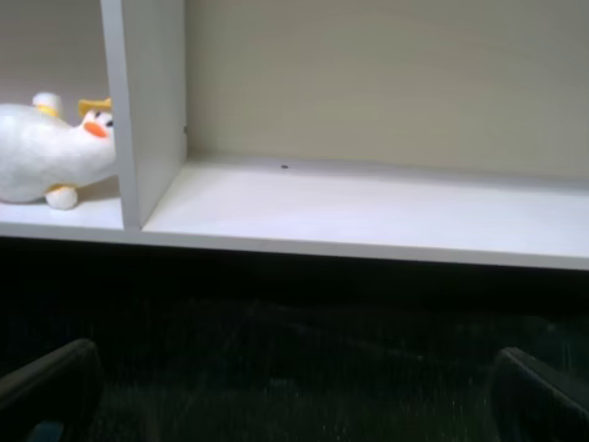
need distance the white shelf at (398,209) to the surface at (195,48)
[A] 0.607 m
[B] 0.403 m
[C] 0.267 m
[C] 0.267 m
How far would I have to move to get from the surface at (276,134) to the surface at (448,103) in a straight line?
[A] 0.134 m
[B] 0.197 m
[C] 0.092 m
[B] 0.197 m
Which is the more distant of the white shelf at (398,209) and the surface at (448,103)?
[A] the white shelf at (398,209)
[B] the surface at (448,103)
[B] the surface at (448,103)
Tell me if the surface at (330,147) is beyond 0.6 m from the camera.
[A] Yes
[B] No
[B] No
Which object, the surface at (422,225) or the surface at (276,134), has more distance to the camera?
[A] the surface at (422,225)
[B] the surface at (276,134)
[B] the surface at (276,134)
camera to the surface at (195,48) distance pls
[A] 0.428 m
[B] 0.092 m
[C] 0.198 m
[A] 0.428 m
